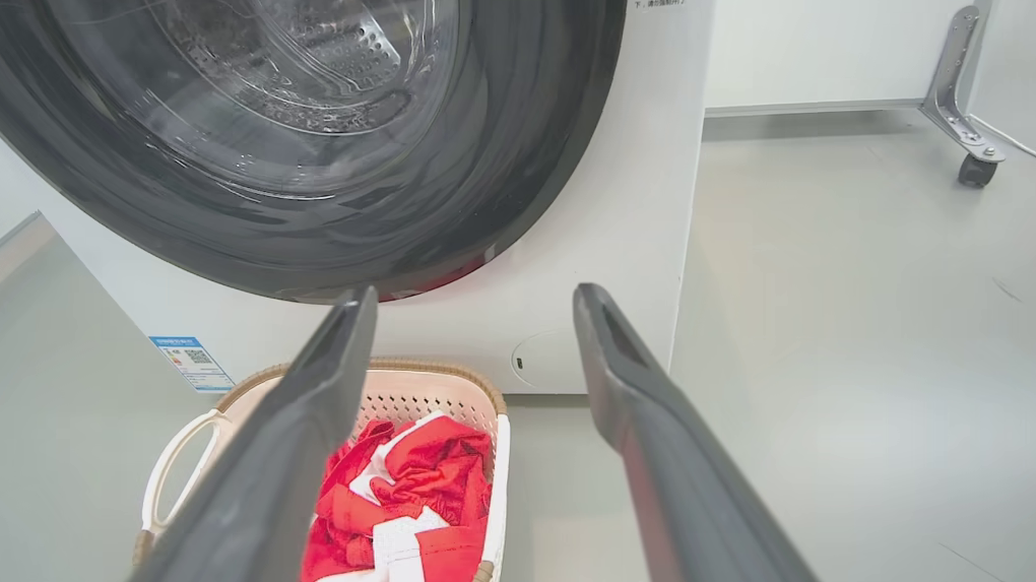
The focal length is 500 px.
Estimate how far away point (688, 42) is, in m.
0.329
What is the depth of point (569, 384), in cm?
56.5
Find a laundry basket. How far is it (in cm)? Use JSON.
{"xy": [413, 387], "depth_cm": 48.6}
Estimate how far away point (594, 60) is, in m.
0.316
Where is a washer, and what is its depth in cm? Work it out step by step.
Position in the image: (336, 87)
Edges: (1, 138), (699, 138)
Span in pixels = 699 - 1 = 698 px
True span ~ 56.1 cm
Distance from the camera = focal length * true span / span in pixels = 500 * 56.1 / 698 = 40.2 cm
